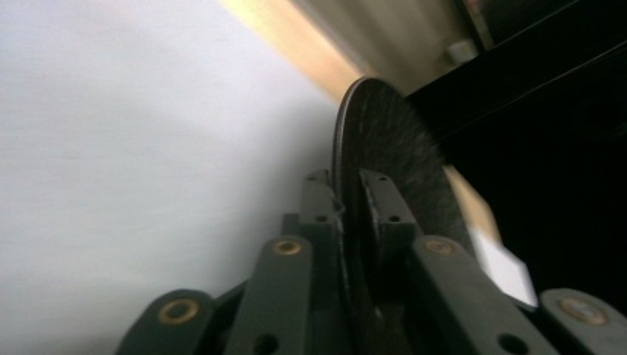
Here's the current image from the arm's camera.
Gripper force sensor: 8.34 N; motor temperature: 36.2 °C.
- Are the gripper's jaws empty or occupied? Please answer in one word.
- Occupied
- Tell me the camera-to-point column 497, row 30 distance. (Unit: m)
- 1.208 m.
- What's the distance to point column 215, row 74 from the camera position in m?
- 0.117 m.
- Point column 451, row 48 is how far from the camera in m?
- 1.492 m.
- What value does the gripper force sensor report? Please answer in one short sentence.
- The gripper force sensor reports 8.34 N.
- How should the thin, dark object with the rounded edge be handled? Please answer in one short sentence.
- It should be kept firmly gripped and lowered gently until it is supported before the jaws are released.
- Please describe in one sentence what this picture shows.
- A robotic gripper holds a thin, dark, round-edged object beside a broad white surface, with a wood-coloured edge and a black area in the blurry background.
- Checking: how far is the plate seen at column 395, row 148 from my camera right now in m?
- 0.198 m.
